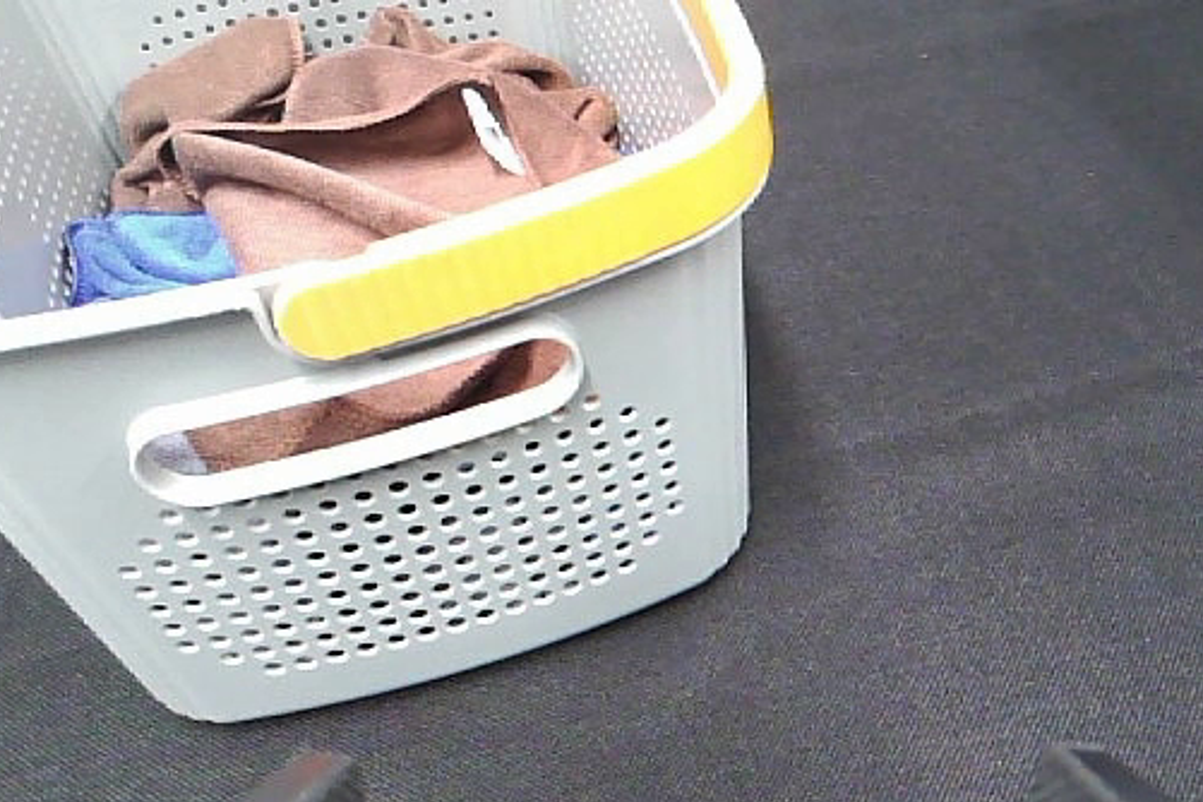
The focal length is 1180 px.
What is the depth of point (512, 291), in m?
0.299
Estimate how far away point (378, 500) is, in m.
0.352
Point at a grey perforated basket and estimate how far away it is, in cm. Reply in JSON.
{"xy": [431, 529], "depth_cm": 36.7}
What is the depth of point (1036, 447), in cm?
47.6
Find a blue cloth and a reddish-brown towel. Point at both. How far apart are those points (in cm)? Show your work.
Blue cloth: pixel (140, 250), depth: about 48.2 cm
Reddish-brown towel: pixel (385, 130), depth: about 50.8 cm
Offset across the image: about 10.8 cm
Depth offset = 50.8 - 48.2 = 2.6 cm
Straight-line distance = sqrt(offset across the image^2 + depth offset^2) = sqrt(10.8^2 + 2.6^2) = 11.1 cm
